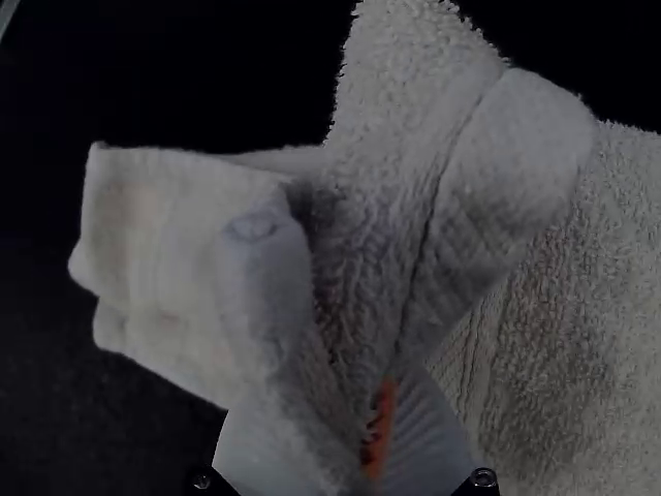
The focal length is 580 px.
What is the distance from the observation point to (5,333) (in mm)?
352

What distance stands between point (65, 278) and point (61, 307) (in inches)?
0.73

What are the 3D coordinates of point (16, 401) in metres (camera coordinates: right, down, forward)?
(-0.226, 0.100, 0.327)

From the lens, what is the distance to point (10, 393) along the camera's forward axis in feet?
1.09

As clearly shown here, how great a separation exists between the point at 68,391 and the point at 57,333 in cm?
4.0

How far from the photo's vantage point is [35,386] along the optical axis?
315 millimetres

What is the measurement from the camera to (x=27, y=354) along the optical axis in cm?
32.8

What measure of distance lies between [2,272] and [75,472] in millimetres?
188

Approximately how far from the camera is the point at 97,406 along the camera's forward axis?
0.28 metres

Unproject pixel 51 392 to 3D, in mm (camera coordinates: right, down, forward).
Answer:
(-179, 83, 304)

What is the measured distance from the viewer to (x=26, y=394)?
1.052 feet

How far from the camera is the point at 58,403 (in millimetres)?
298

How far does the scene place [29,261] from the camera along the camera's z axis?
0.35m

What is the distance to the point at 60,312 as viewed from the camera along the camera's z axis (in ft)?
1.03

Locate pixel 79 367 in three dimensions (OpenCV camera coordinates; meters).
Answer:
(-0.149, 0.063, 0.293)
